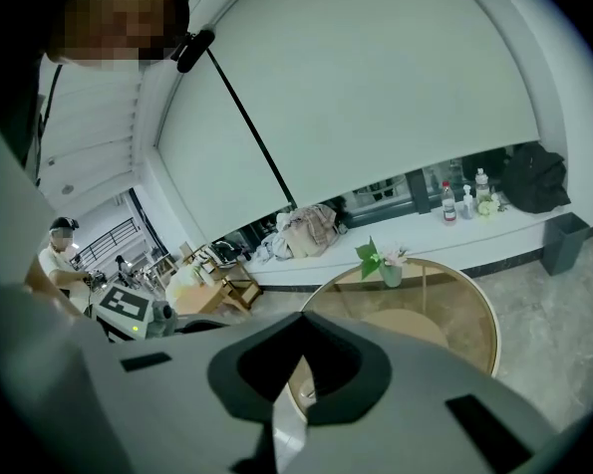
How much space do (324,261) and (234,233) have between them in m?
1.501

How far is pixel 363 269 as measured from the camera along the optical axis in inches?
17.29

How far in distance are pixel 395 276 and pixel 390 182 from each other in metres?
0.865

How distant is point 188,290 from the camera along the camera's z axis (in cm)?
163.3

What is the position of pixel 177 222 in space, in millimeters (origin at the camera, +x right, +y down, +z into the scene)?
(-1814, -225, 1982)

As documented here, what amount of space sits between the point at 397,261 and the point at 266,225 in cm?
179.2

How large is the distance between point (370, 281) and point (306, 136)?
34.75 inches

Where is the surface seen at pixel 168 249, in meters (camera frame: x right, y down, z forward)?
(-3.334, 0.313, 3.289)

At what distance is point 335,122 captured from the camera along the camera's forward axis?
71.7 cm

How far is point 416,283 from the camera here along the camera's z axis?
0.477 meters

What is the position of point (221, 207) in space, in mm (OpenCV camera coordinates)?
(-836, -329, 1585)

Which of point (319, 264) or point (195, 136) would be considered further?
point (195, 136)

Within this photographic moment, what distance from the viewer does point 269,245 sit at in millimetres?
1481

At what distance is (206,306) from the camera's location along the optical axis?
1.095 meters

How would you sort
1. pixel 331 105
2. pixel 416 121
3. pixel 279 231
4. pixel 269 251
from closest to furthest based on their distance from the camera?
1. pixel 416 121
2. pixel 331 105
3. pixel 279 231
4. pixel 269 251

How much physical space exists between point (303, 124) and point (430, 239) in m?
0.960

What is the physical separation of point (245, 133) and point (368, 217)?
111.4 cm

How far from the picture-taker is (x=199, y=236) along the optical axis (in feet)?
7.006

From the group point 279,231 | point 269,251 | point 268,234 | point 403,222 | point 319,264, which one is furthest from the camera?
point 268,234

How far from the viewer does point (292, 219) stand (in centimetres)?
106.0

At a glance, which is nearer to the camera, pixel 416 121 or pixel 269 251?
pixel 416 121

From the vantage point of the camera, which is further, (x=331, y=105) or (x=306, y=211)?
(x=306, y=211)

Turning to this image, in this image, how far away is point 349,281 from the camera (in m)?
0.614
